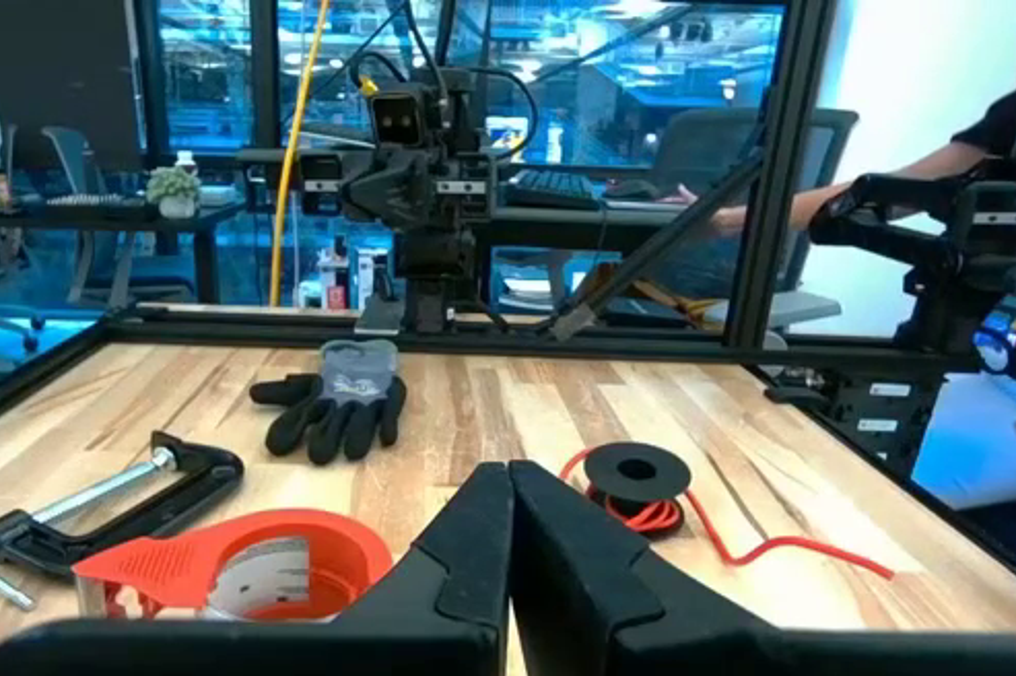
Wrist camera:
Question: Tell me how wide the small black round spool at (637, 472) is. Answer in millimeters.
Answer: 62 mm

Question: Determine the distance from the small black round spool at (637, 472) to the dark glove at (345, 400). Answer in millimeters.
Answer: 253 mm

